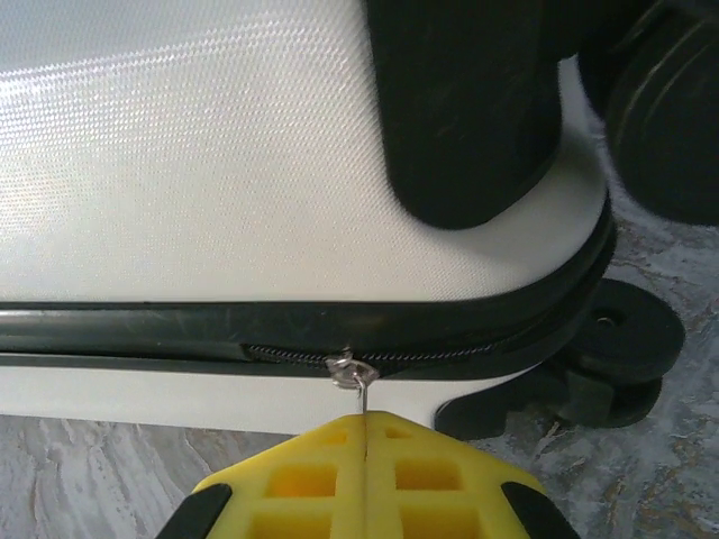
> Need the camera-distance difference: pixel <101, 474> minus pixel <582, 490>. Tell me briefly.
Around 4.2 cm, I think.
> Work out how far pixel <69, 442> is from the camera's viewpoint. Tell me briefly.
Pixel <69, 442> sits about 24.1 cm away.
> Taking 36 cm as the threshold, is pixel <546, 477> beyond it from the camera? Yes or no?
No
